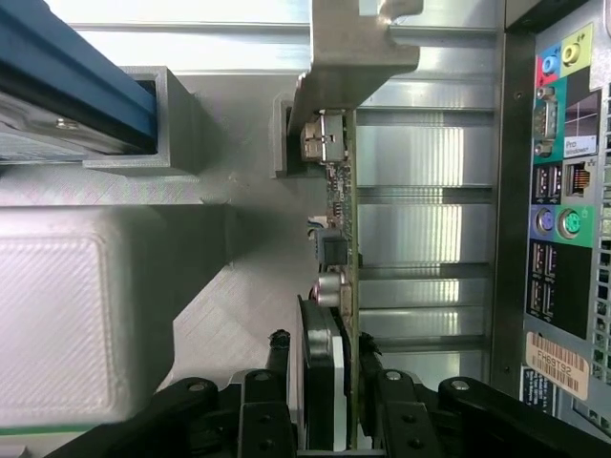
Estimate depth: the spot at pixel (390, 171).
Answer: roughly 19.3 cm
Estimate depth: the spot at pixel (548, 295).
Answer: roughly 16.7 cm
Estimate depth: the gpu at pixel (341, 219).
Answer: roughly 12.3 cm
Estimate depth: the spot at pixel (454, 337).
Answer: roughly 20.1 cm
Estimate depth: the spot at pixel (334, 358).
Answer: roughly 11.3 cm
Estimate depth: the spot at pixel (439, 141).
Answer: roughly 19.2 cm
